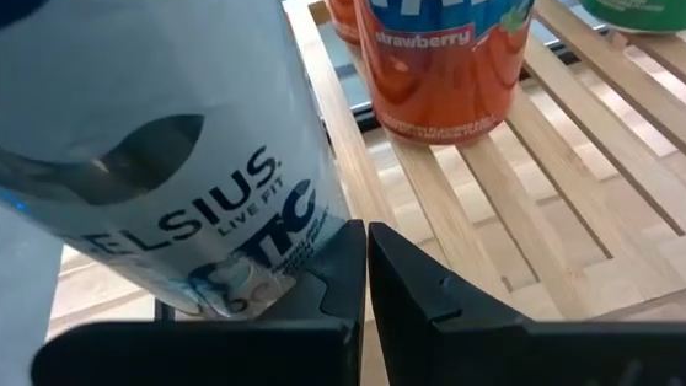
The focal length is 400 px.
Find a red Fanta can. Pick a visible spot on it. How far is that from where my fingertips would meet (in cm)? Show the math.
Where the fingertips would meet: at (366, 238), depth ≈ 11.0 cm
Red Fanta can: at (443, 35), depth ≈ 12.7 cm
Ahead = object depth − fingertip depth = 12.7 − 11.0 = 1.7 cm
Right of the fingertips ≈ 2.6 cm
Down from the fingertips ≈ -6.2 cm
Distance = √(ahead² + right² + down²) = √(1.7² + 2.6² + (-6.2)²) = 6.9 cm
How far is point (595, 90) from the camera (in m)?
0.190
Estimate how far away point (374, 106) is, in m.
0.183
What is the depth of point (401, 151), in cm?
18.0
